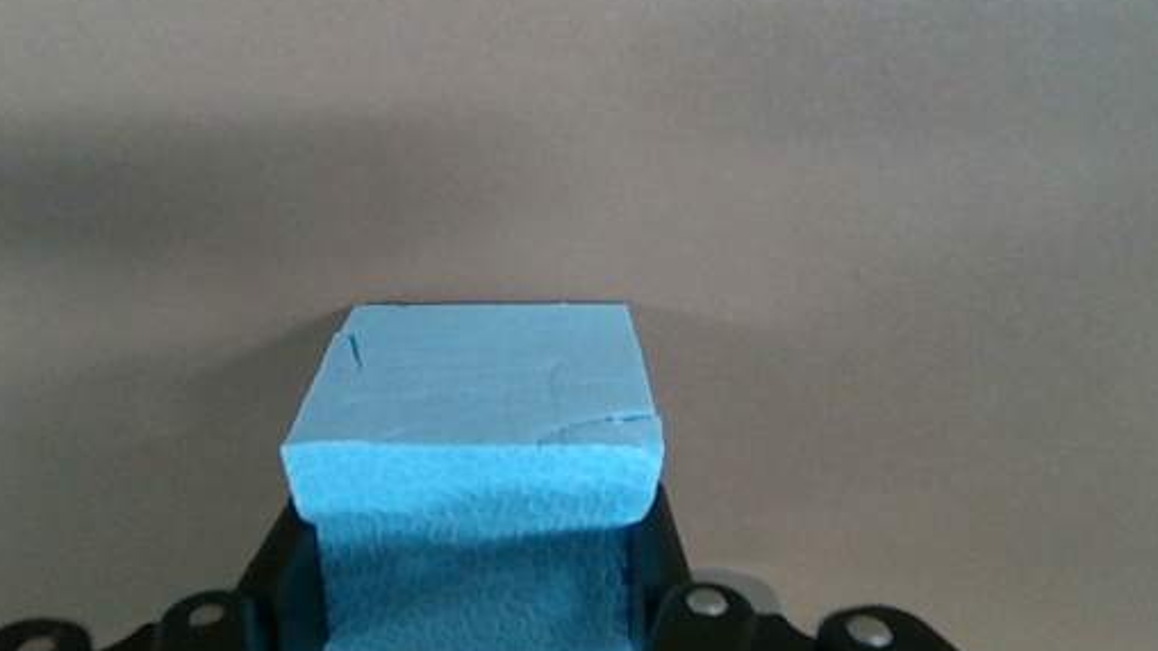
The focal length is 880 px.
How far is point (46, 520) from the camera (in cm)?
20.6
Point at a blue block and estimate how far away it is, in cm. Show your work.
Pixel: (474, 451)
Edges: (317, 526), (626, 526)
Apparent span = 626 - 317 = 309 px
Physical span: about 4.9 cm
Distance = focal length * physical span / apparent span = 880 * 4.9 / 309 = 14.0 cm
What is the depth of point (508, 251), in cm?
19.0
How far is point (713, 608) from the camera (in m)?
0.11
